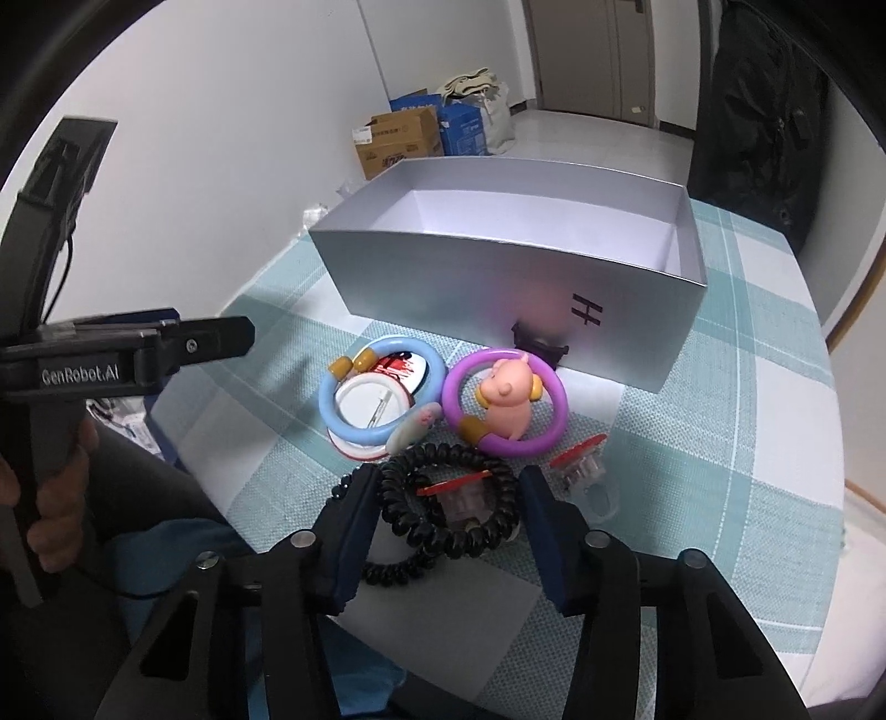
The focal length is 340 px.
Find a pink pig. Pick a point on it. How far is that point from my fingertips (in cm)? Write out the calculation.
Where the fingertips would meet: at (455, 478), depth ~ 12.9 cm
Pink pig: at (505, 393), depth ~ 12.9 cm
Forward = object depth - fingertip depth = 12.9 - 12.9 = 0.0 cm
Right of the fingertips ~ 1.9 cm
Down from the fingertips ~ -3.3 cm
Straight-line distance = sqrt(forward**2 + right**2 + down**2) = sqrt(0.0**2 + 1.9**2 + (-3.3)**2) = 3.8 cm
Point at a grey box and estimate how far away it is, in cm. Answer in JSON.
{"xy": [465, 248], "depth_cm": 12.3}
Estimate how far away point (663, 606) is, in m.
0.054
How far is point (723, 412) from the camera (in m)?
0.122
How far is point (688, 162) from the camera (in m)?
1.160
